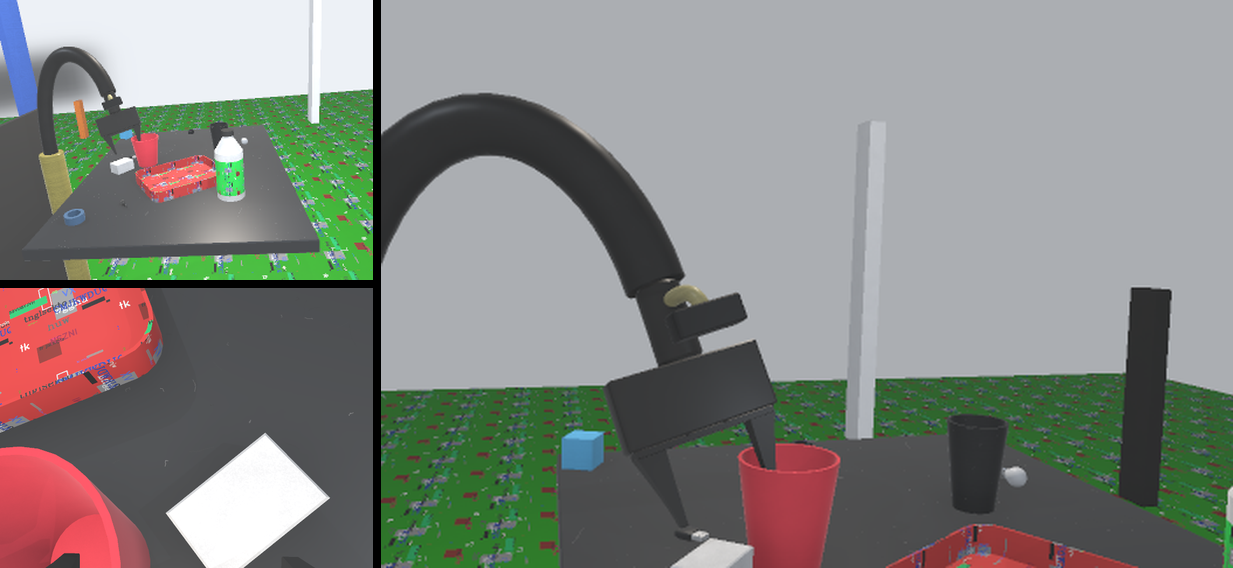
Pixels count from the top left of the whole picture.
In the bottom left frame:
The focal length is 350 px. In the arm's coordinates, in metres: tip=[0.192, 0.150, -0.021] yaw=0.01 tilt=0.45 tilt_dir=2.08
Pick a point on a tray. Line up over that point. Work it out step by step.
Tray: pixel (9, 358)
Going straight down, the gripper lands at: (196, 560)
Gap right in the image: about -0.137 m
Gap up in the image: about 0.140 m
Image right, in the arm's axes = (cos(yaw), sin(yaw)) = (cos(0.01), sin(0.01)) = (1.000, 0.010)
Image up, in the arm's axes = (-sin(yaw), cos(yaw)) = (-0.010, 1.000)
Move = gap right * image right + gap up * image up = -0.137 * (1.000, 0.010) + 0.140 * (-0.010, 1.000) = (-0.138, 0.139) m
Target = tip + move = (0.192, 0.150) + (-0.138, 0.139) = (0.054, 0.289) m
Length of the move = sqrt((-0.138)^2 + 0.139^2) = 0.196 m
Lined up before the move (within 0.02 m)? 0.196 >= 0.02, so no
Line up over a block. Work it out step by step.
Block: pixel (246, 506)
Going straight down, the gripper lands at: (196, 560)
Gap right in the image: about 0.027 m
Gap up in the image: about 0.025 m
Image right, in the arm's axes = (cos(yaw), sin(yaw)) = (cos(0.01), sin(0.01)) = (1.000, 0.010)
Image up, in the arm's axes = (-sin(yaw), cos(yaw)) = (-0.010, 1.000)
Move = gap right * image right + gap up * image up = 0.027 * (1.000, 0.010) + 0.025 * (-0.010, 1.000) = (0.027, 0.025) m
Target = tip + move = (0.192, 0.150) + (0.027, 0.025) = (0.219, 0.175) m
Length of the move = sqrt(0.027^2 + 0.025^2) = 0.037 m
Lined up before the move (within 0.02 m)? 0.037 >= 0.02, so no
